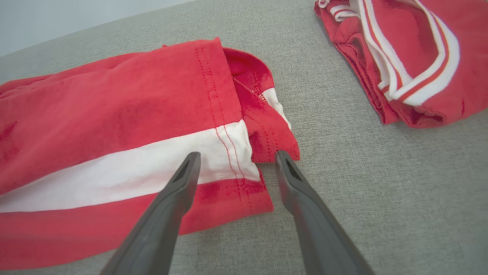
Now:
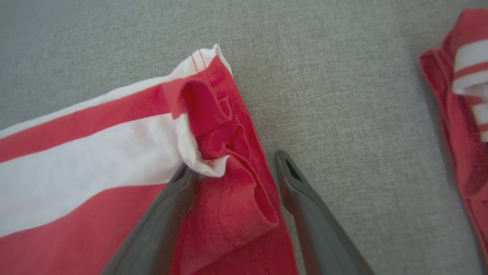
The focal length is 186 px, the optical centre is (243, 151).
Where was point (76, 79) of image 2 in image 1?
[148, 32]
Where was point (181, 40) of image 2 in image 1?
[206, 17]
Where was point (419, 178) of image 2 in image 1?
[314, 44]
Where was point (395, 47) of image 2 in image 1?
[305, 11]
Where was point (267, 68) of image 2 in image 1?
[245, 20]
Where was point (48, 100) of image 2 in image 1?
[130, 40]
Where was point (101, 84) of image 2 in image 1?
[161, 32]
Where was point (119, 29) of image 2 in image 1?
[175, 17]
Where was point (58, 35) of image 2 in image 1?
[140, 22]
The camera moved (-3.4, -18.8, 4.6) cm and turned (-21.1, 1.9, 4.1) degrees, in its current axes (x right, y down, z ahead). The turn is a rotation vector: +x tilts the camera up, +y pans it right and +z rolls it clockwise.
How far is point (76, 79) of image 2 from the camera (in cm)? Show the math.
Same point in image 1: (148, 32)
Lens distortion: too large to triangulate
Depth by eye ≈ 13.6 cm
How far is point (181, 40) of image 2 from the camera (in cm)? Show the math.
Same point in image 1: (206, 17)
Lens distortion: small
Without the rotation = (206, 17) rotated by (21.1, -1.9, -4.1) degrees = (162, -131)
Shift in y = -131 − 40 = -171 px
Pixels from centre = -131 − 151 = -282 px
Depth = (focal length × move down − pixels from centre × move ahead) ÷ shift = (186 × (-18.8) − (-282) × 4.6) ÷ (-171) = (-3496.8 − (-1297.2)) ÷ (-171) = -2199.6 ÷ (-171) = 12.9 cm
